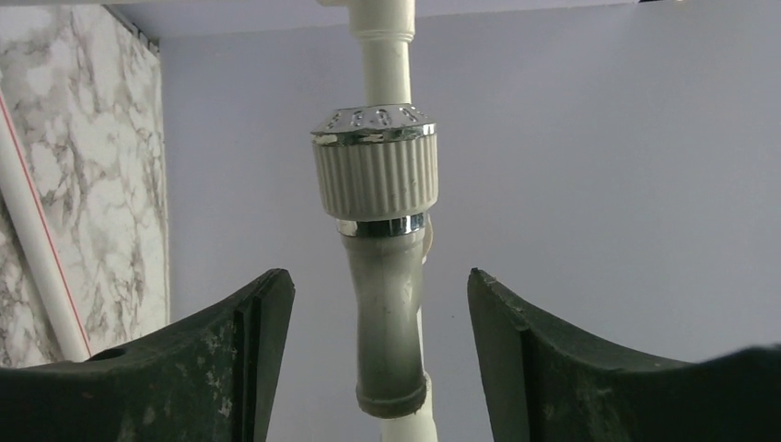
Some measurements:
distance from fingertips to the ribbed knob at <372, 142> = 2 in
